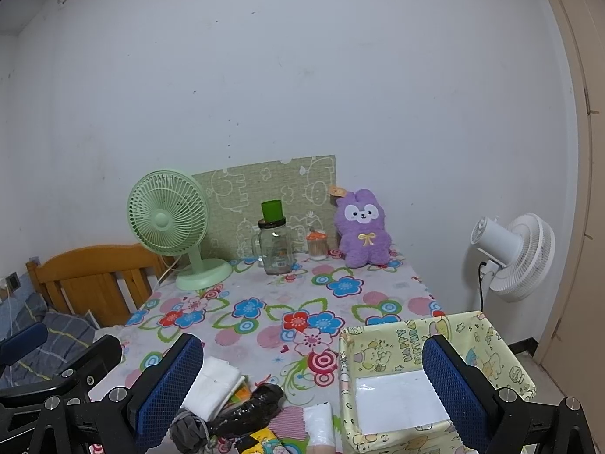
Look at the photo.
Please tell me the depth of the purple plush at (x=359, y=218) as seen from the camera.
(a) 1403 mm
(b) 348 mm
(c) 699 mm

c

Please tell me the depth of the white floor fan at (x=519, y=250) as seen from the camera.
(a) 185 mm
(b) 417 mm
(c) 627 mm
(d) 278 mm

c

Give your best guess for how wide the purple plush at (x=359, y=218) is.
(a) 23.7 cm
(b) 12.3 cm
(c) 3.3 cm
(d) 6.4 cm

b

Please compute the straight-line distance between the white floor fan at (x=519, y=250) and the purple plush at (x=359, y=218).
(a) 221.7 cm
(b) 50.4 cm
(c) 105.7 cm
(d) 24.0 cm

b

